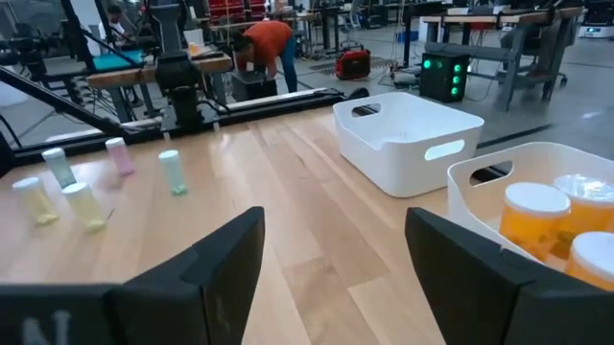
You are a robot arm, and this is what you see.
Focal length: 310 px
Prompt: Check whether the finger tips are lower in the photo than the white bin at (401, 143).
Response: Yep

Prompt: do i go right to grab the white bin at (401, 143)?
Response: Yep

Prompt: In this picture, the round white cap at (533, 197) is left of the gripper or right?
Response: Right

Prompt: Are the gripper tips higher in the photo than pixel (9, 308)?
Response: Yep

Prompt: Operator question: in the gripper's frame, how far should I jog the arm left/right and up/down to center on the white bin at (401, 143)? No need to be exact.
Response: Right: 10 centimetres, down: 4 centimetres

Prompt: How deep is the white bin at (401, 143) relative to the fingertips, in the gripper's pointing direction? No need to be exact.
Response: 24 centimetres

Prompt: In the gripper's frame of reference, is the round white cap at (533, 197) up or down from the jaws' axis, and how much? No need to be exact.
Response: Down: 6 centimetres

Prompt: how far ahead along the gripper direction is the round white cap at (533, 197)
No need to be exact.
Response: 14 centimetres

